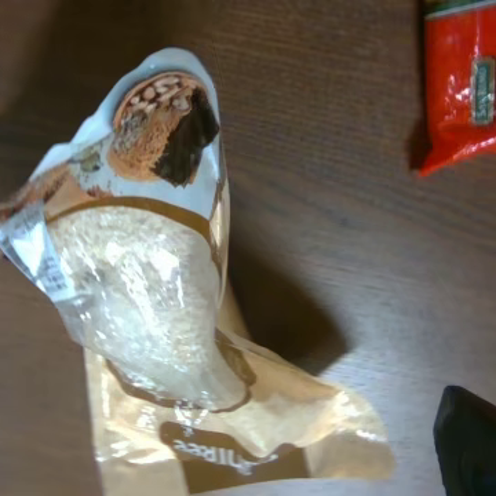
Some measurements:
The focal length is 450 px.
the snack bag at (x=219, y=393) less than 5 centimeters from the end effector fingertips nope
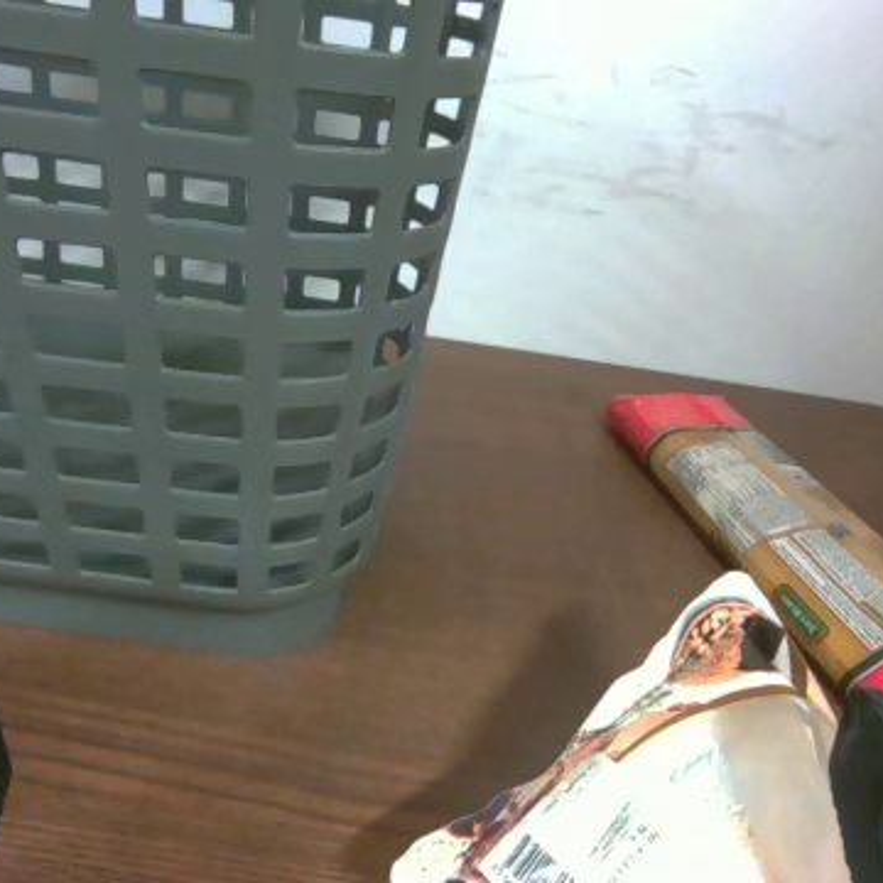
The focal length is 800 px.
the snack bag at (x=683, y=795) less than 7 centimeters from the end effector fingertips nope
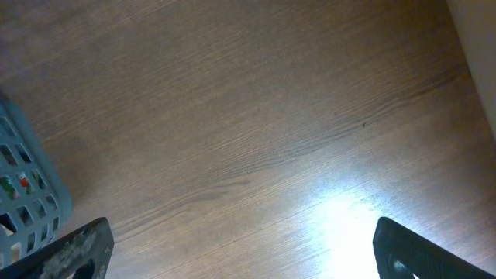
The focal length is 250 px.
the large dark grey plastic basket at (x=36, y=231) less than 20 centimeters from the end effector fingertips nope
